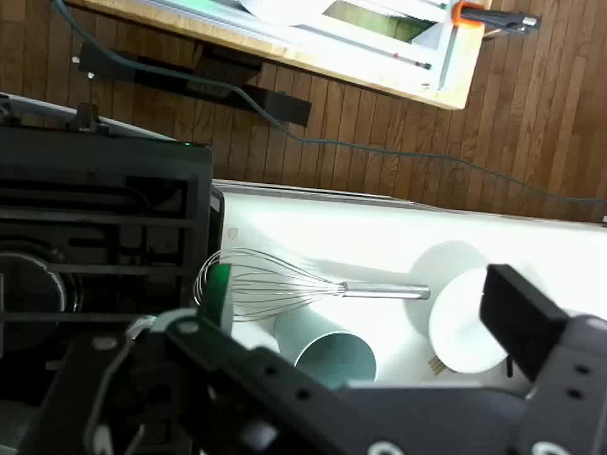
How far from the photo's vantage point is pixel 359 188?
151.9 cm

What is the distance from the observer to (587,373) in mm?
95

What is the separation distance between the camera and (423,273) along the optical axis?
0.60 m

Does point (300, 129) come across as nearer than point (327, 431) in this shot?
No

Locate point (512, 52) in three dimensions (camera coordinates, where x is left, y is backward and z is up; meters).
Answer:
(-0.710, -1.646, 0.600)

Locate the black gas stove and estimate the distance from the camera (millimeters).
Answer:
(52, 151), 422 millimeters

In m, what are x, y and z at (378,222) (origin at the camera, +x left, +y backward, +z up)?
(-0.090, -0.570, 0.006)

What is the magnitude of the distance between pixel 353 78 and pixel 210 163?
26.4 centimetres

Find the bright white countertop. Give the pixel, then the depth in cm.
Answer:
(293, 222), 53.6 cm

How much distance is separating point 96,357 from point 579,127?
202.7 cm

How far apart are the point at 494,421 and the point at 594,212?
207.1 centimetres

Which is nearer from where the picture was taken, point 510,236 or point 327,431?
point 327,431

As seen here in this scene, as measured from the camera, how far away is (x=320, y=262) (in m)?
0.55

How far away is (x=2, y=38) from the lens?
113.8 centimetres

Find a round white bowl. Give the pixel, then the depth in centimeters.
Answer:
[460, 325], 60.1 centimeters

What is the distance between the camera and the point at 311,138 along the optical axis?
145.5cm

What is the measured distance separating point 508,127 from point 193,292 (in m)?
1.53

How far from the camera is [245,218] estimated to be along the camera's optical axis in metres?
0.52

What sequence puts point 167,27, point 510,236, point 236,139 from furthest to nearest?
1. point 236,139
2. point 510,236
3. point 167,27

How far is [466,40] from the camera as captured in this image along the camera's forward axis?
0.64 meters
